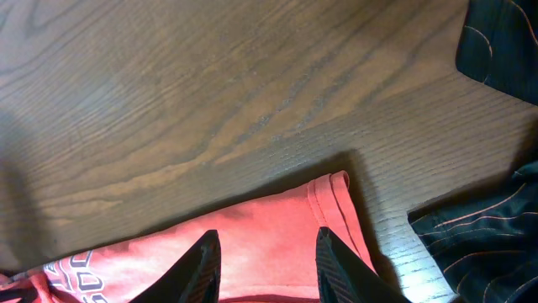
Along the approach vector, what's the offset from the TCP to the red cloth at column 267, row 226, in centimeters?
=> Approx. 10.7 centimeters.
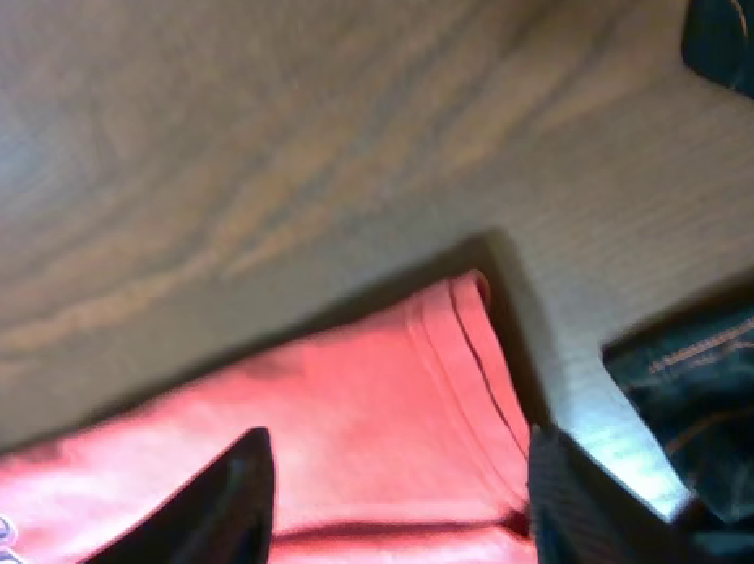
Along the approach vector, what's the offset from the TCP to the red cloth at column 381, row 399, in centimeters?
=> Approx. 9.9 centimeters.
